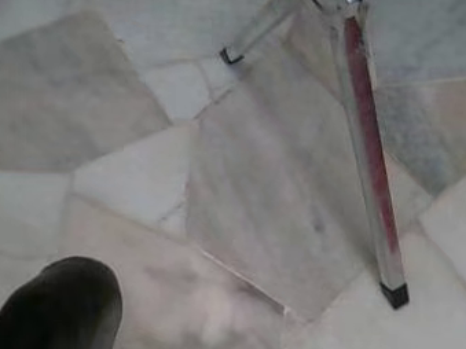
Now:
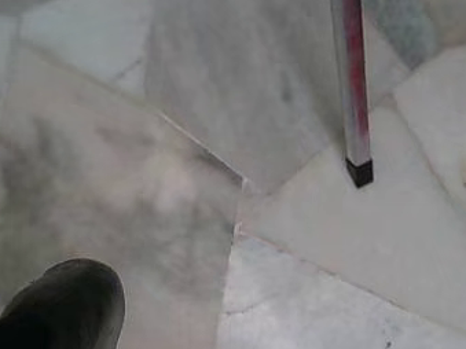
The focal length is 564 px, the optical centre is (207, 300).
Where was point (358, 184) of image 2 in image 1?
[394, 307]
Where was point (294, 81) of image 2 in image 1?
[325, 214]
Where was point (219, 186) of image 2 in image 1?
[261, 315]
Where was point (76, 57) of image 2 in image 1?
[123, 205]
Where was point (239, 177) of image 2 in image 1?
[281, 306]
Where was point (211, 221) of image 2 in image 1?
out of view
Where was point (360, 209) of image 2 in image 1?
[400, 331]
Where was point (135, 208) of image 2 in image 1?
[182, 340]
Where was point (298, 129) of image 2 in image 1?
[333, 257]
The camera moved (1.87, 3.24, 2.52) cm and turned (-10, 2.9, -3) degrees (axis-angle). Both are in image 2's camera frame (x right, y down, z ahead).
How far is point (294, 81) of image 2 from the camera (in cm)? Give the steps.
Match in image 1: (325, 214)
Lens distortion: small
With the camera's turn undone = (325, 214) rotated by (10, -2.9, 3) degrees = (307, 117)
Shift in y = 117 − 81 = 36 px
Pixels from centre = 117 − 300 = -183 px
Depth = (focal length × move down − pixels from centre × move ahead) ÷ shift = (564 × 3.24 − (-183) × 2.52) ÷ 36 = (1827.36 − (-461.16)) ÷ 36 = 2288.52 ÷ 36 = 63.6 cm
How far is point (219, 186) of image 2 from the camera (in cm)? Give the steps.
Match in image 1: (261, 315)
Lens distortion: small
With the camera's turn undone = (261, 315) rotated by (10, -2.9, 3) degrees = (234, 218)
Shift in y = 218 − 186 = 32 px
Pixels from centre = 218 − 300 = -82 px
Depth = (focal length × move down − pixels from centre × move ahead) ÷ shift = (564 × 3.24 − (-82) × 2.52) ÷ 32 = (1827.36 − (-206.64)) ÷ 32 = 2034 ÷ 32 = 63.6 cm
